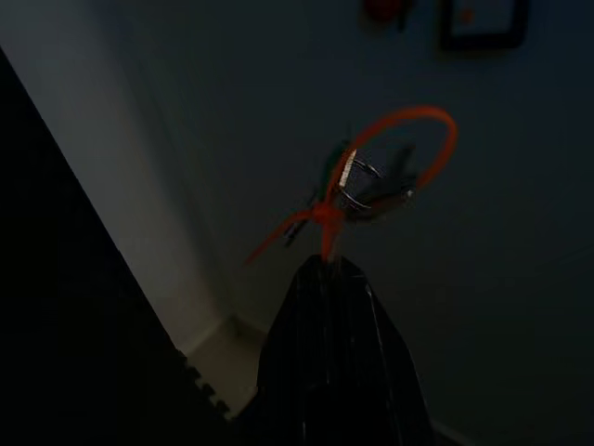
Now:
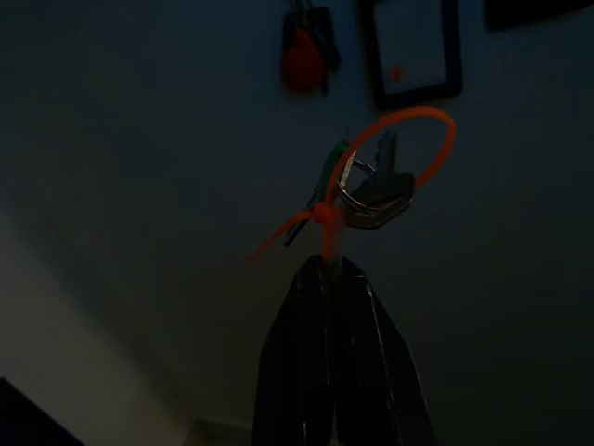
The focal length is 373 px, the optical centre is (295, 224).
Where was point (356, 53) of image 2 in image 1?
out of view
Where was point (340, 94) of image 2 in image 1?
[412, 29]
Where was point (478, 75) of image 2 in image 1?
[543, 30]
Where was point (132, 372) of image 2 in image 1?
[193, 254]
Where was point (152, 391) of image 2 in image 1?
[204, 277]
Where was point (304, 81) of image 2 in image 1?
[383, 11]
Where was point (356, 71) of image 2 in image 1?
[431, 8]
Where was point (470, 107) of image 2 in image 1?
[527, 62]
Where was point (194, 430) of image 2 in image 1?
[229, 323]
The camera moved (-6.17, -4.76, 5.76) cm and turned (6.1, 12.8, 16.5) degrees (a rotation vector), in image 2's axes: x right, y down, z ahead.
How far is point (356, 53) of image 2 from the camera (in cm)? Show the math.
Same point in image 1: out of view, so can't triangulate
Depth by eye: about 30.7 cm
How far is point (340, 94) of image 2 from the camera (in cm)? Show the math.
Same point in image 1: (412, 29)
Lens distortion: small
Corrected for the turn = (412, 29) rotated by (-6.1, -12.8, -16.5) degrees = (273, 70)
Disparity in x = 273 - 340 = -67 px
Pixels from centre = 273 - 295 = -22 px
Depth = (focal length * move right - pixels from centre * move ahead) / disparity = (373 * (-6.17) - (-22) * 5.76) / (-67) = (-2301.41 - (-126.72)) / (-67) = -2174.69 / (-67) = 32.5 cm
